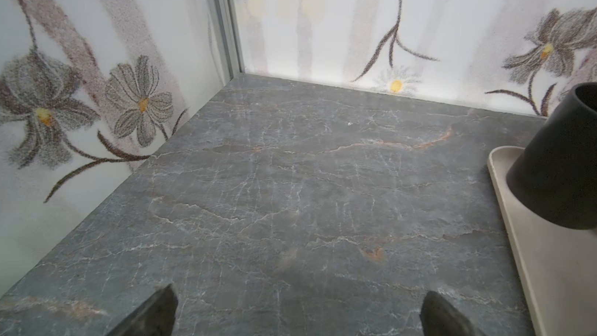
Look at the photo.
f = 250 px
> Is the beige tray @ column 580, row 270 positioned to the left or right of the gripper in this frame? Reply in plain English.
Going by the photo, right.
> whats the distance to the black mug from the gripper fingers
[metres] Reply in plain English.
The gap is 0.260 m.
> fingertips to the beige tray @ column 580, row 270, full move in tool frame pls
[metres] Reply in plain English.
Go 0.232 m right, 0.078 m down and 0.077 m forward.
